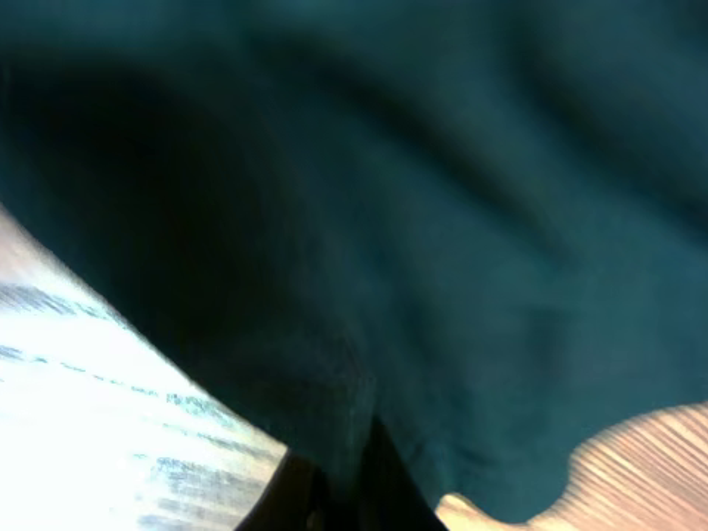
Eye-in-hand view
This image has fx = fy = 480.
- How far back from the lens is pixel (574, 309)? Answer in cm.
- 17.2cm
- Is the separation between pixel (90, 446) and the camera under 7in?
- Yes
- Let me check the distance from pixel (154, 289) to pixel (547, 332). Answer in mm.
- 132mm
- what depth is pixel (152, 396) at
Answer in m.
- 0.143m
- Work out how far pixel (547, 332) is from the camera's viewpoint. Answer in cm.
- 17.1cm
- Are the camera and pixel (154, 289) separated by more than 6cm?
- Yes
